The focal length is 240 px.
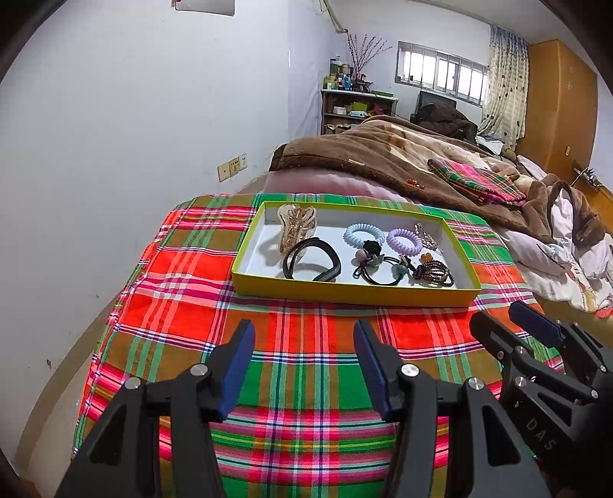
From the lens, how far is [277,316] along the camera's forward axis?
9.04 inches

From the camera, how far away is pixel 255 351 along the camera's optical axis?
0.201 meters

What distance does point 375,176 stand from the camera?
0.511 meters

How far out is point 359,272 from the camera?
0.273 m

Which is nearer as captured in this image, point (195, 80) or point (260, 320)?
point (260, 320)

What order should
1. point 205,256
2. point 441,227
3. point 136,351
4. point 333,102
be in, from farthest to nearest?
1. point 333,102
2. point 441,227
3. point 205,256
4. point 136,351

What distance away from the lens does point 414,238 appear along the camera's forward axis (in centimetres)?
31.6

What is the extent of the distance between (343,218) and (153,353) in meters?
0.299

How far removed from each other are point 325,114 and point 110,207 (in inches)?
83.54

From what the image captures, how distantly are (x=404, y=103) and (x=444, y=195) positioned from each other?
87.69 inches

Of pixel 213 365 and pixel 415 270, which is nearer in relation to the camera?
pixel 213 365

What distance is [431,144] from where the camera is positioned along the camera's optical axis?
0.920 m

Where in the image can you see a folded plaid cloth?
(477,179)

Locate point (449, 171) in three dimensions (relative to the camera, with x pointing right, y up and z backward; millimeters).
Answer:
(512, 324, -660)

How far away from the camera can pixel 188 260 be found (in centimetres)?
28.0

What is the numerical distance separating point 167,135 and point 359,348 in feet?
3.431

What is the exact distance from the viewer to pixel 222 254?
0.971 feet

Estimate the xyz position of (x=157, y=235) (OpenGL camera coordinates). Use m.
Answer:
(-0.235, 0.045, -0.327)

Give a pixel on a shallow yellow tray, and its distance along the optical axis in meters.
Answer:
[345, 293], 0.226 meters
